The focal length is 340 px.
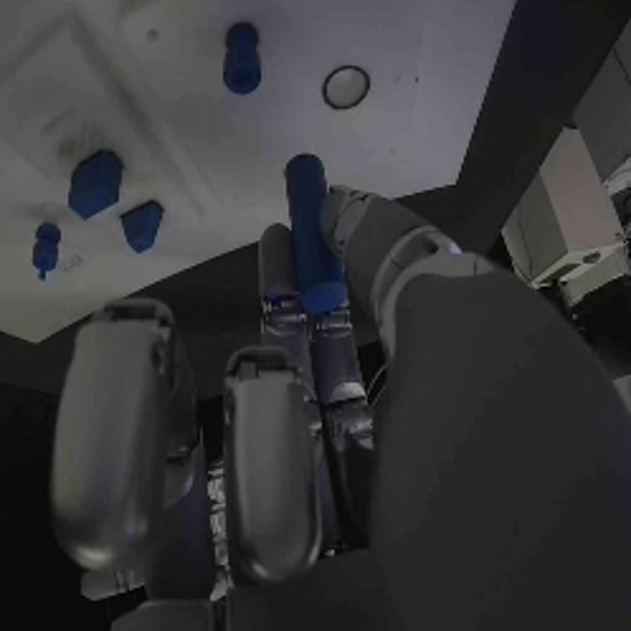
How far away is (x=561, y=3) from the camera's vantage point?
0.367ft

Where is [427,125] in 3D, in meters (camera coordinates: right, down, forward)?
(0.061, -0.091, 0.181)

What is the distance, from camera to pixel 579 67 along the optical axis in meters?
0.147

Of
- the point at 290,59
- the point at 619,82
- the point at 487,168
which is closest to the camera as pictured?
the point at 290,59

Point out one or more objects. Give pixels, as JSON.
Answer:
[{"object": "slim blue peg", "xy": [305, 214]}]

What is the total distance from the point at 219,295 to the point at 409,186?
182 millimetres

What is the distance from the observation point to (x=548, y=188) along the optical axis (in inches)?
43.90

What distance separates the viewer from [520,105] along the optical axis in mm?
174

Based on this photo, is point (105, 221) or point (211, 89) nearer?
point (211, 89)

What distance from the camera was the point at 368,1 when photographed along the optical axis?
11.0 cm

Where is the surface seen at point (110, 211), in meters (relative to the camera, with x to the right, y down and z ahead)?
(-0.115, -0.046, 0.173)

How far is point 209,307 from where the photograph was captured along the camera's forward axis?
0.324 m

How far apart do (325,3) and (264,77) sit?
0.036 m

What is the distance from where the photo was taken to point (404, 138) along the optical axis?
0.610ft

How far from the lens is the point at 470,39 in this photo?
133mm

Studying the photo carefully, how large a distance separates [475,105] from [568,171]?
146.6cm

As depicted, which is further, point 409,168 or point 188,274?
point 188,274

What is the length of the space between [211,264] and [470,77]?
8.13 inches
